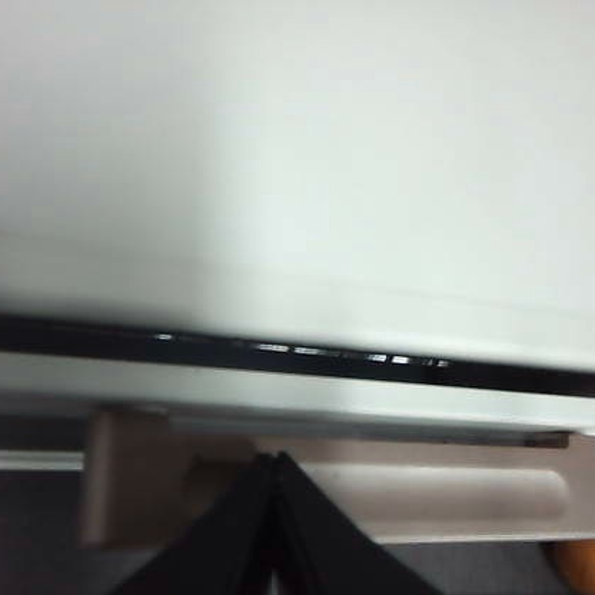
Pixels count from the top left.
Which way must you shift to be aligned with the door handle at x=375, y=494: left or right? Right.
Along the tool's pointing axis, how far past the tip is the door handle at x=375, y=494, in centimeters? 2.0 centimetres.
